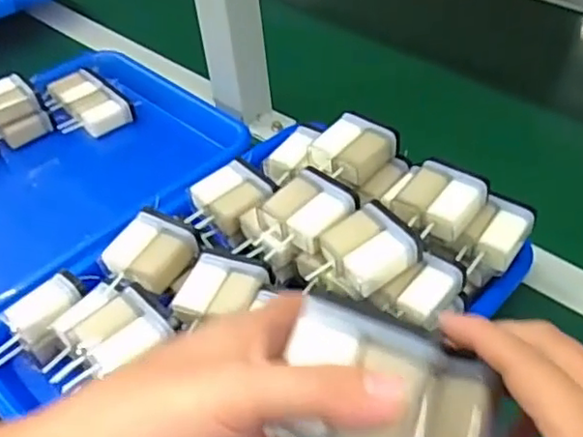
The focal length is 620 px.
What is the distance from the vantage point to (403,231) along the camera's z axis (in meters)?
0.375

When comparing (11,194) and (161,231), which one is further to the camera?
(11,194)

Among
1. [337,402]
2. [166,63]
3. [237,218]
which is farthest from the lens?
[166,63]

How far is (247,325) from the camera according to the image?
0.223 meters

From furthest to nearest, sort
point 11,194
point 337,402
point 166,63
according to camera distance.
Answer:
point 166,63
point 11,194
point 337,402

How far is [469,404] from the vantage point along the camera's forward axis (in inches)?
9.77

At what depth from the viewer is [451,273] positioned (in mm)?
379

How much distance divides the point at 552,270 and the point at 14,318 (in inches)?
14.84

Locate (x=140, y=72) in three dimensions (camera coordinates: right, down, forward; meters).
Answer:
(-0.157, -0.153, 0.664)

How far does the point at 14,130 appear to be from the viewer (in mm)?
611

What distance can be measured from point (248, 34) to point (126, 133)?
0.162 meters

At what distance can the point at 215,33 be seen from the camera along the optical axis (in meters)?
0.559

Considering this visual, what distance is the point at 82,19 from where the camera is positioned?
79.8 cm

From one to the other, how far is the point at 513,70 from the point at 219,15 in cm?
73.3

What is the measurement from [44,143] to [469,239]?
1.405 ft

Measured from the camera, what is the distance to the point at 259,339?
221 mm

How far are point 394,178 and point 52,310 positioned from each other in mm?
248

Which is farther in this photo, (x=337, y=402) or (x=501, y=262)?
(x=501, y=262)

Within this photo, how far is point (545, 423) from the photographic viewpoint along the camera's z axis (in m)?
0.213

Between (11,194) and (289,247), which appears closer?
(289,247)

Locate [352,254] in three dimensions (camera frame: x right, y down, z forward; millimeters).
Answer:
(37, 22, 371)

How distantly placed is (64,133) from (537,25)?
0.799 meters

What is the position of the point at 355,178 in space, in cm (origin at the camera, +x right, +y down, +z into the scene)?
(4.4, -2.8, 42.8)
